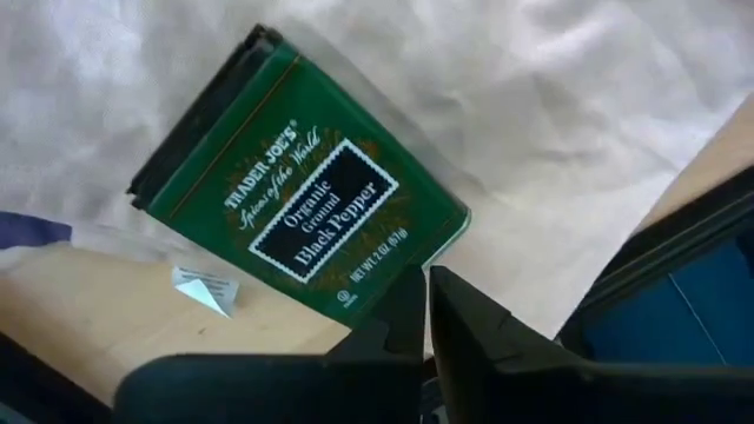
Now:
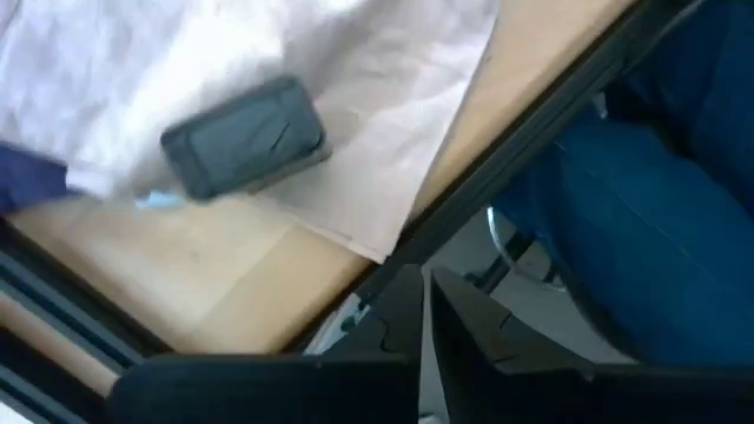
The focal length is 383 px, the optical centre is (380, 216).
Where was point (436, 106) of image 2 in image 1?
[618, 206]
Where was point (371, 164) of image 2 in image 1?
[507, 269]
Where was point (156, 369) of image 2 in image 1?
on the gripper
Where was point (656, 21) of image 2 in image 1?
out of view
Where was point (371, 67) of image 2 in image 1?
[551, 143]
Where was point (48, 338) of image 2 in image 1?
out of view
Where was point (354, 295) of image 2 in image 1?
hidden
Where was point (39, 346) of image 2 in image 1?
out of view
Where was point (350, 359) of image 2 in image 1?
on the gripper
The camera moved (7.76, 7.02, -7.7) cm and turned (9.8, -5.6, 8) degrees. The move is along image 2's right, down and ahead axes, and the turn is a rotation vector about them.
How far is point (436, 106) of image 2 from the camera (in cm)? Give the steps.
Same point in image 1: (618, 206)
Lens distortion: small
With the camera's turn undone = (618, 206) rotated by (-9.8, 5.6, -8) degrees = (675, 235)
Disparity in x = 675 - 436 = 239 px
Pixels from centre = 675 - 380 = 295 px
Depth = (focal length * move right - pixels from centre * move ahead) / disparity = (383 * 7.76 - 295 * (-7.7)) / 239 = (2972.08 - (-2271.5)) / 239 = 5243.58 / 239 = 21.9 cm
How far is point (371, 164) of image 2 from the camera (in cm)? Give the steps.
Same point in image 1: (507, 269)
Lens distortion: small
With the camera's turn undone = (507, 269) rotated by (-9.8, 5.6, -8) degrees = (567, 319)
Disparity in x = 567 - 371 = 196 px
Pixels from centre = 567 - 380 = 187 px
Depth = (focal length * move right - pixels from centre * move ahead) / disparity = (383 * 7.76 - 187 * (-7.7)) / 196 = (2972.08 - (-1439.9)) / 196 = 4411.98 / 196 = 22.5 cm
